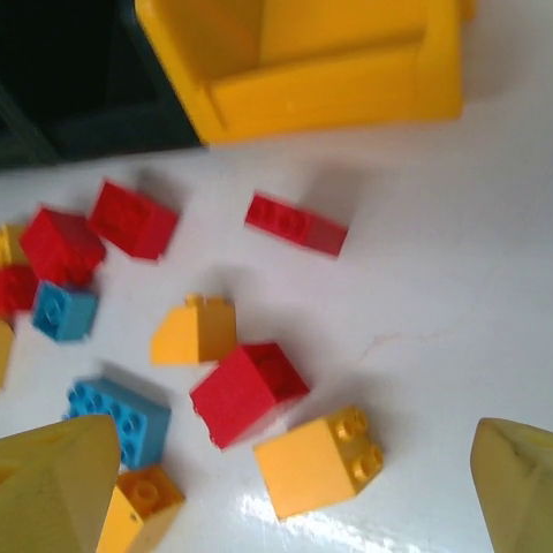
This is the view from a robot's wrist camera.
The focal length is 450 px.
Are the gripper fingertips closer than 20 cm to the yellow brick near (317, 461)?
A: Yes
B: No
A: Yes
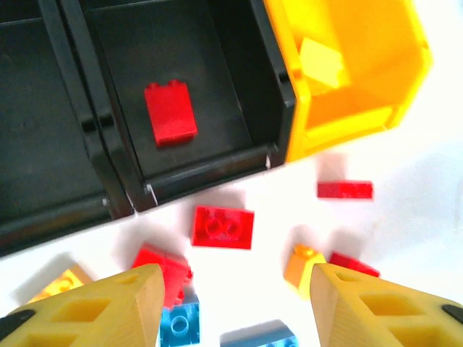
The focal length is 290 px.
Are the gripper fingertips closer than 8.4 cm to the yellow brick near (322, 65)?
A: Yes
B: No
B: No
